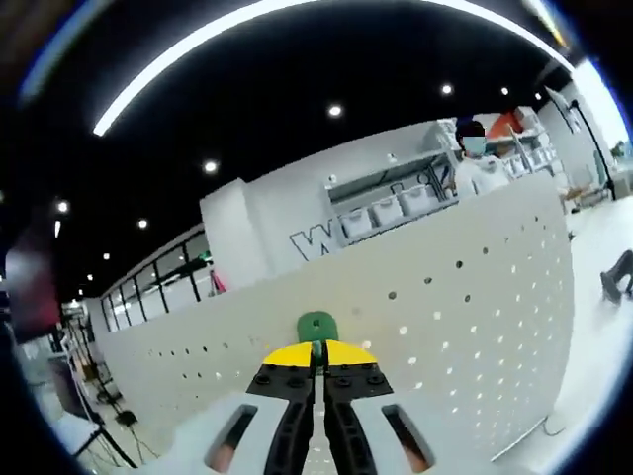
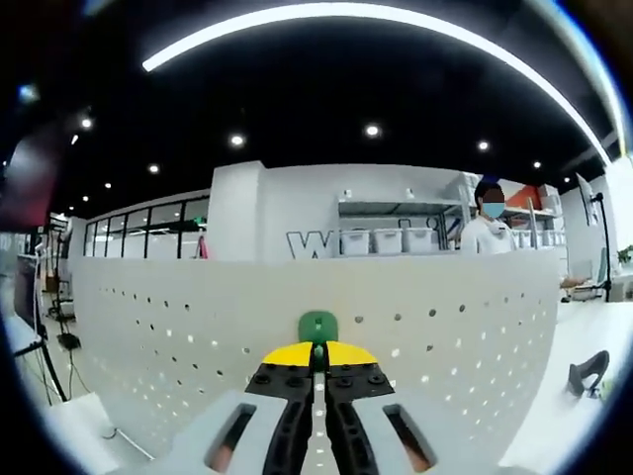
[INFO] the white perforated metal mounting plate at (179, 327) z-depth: 133 mm
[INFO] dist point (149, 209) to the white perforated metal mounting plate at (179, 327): 4888 mm
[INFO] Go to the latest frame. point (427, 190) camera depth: 2674 mm
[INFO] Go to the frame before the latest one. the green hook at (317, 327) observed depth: 124 mm
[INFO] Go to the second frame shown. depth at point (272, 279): 132 mm
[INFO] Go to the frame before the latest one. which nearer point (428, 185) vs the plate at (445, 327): the plate at (445, 327)
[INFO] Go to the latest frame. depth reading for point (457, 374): 112 mm
